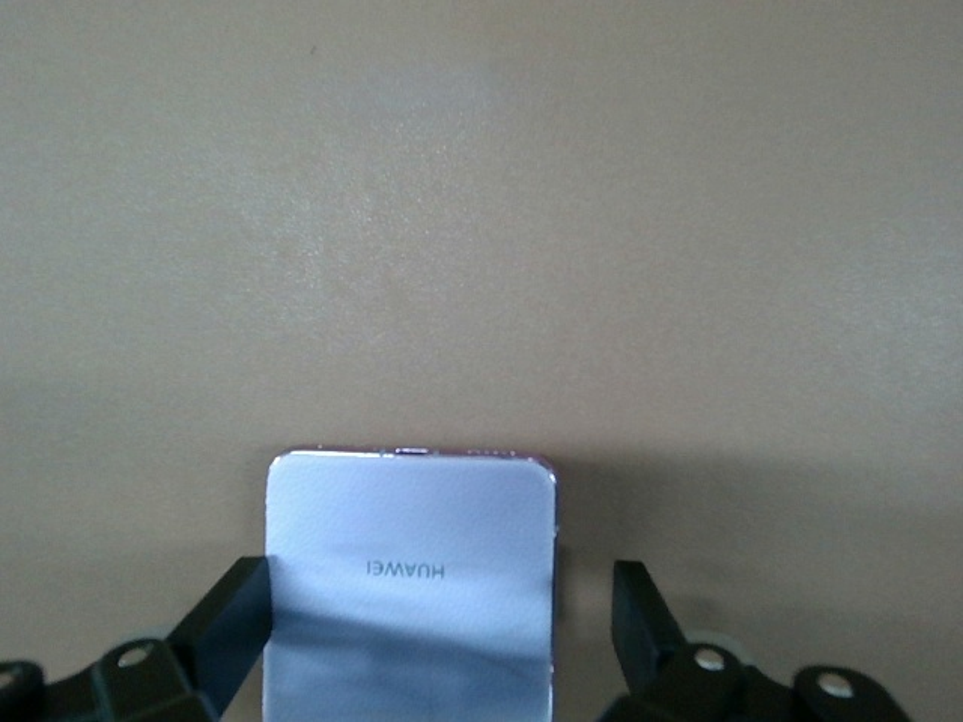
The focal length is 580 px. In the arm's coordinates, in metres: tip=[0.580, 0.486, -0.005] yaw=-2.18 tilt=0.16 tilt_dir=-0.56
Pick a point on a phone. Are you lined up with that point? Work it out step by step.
Phone: at (413, 555)
Spot straight below the gripper: (447, 575)
Offset right in the image ≈ -0.007 m
Offset up in the image ≈ 0.012 m
Image right, in the arm's axes = (cos(yaw), sin(yaw)) = (cos(-2.18), sin(-2.18)) = (-0.572, -0.820)
Image up, in the arm's axes = (-sin(yaw), cos(yaw)) = (0.820, -0.572)
Move = offset right * image right + offset up * image up = -0.007 * (-0.572, -0.820) + 0.012 * (0.820, -0.572) = (0.014, -0.001) m
Target = tip + move = (0.580, 0.486) + (0.014, -0.001) = (0.594, 0.485) m
Distance to move = sqrt(0.014^2 + (-0.001)^2) = 0.014 m
Lined up (within 0.02 m)? 0.014 < 0.02, so yes
